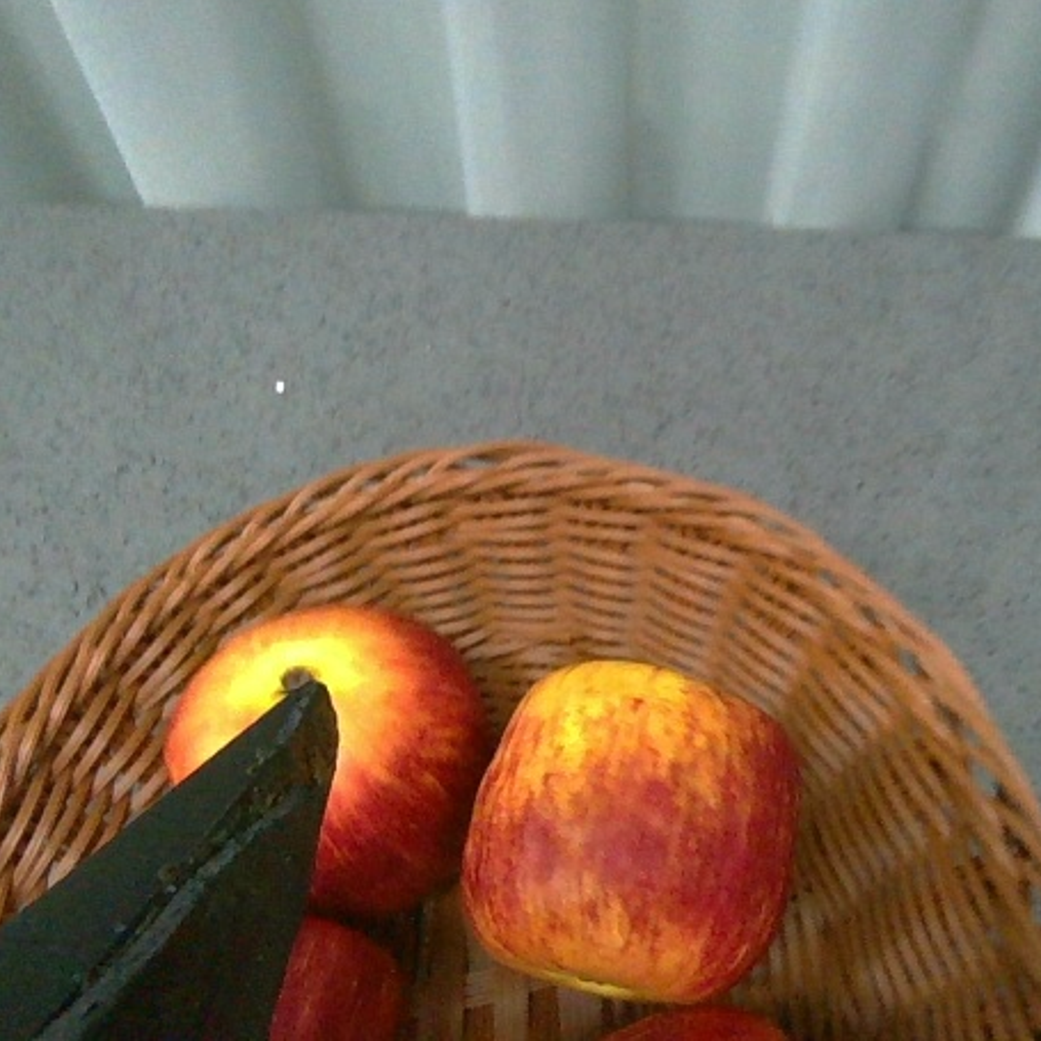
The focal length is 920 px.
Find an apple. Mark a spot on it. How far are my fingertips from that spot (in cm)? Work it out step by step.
Where the fingertips would meet: at (699, 697), depth ~ 10.2 cm
Apple: at (634, 822), depth ~ 17.5 cm
Ahead = object depth - fingertip depth = 17.5 - 10.2 = 7.3 cm
Right of the fingertips ~ -0.6 cm
Down from the fingertips ~ 3.9 cm
Distance = sqrt(ahead**2 + right**2 + down**2) = sqrt(7.3**2 + (-0.6)**2 + 3.9**2) = 8.3 cm
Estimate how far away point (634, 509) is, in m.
0.245
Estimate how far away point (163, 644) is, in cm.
22.4
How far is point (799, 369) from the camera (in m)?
0.371
